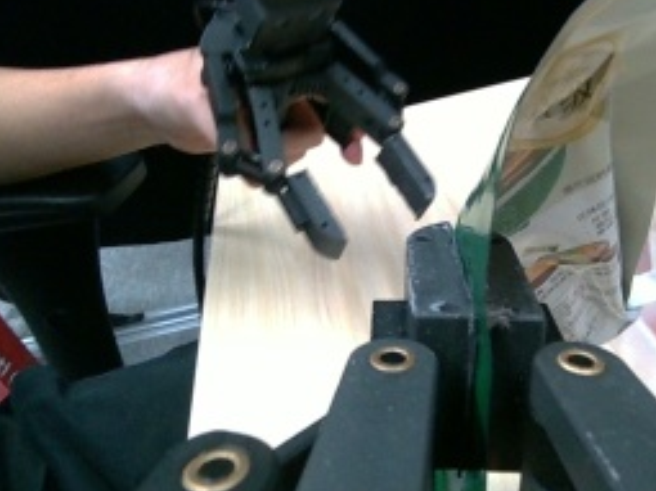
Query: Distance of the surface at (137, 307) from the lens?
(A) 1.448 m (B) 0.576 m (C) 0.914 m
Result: A
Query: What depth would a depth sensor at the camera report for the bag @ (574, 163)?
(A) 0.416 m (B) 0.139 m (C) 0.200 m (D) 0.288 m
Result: B
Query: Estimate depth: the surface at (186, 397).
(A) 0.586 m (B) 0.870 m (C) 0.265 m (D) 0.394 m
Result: D
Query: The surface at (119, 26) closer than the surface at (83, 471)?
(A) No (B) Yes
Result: A
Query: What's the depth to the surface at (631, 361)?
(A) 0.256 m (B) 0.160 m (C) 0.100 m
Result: A
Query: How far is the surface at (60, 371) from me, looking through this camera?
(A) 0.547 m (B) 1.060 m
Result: A
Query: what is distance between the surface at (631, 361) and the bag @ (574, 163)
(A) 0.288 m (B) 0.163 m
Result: B
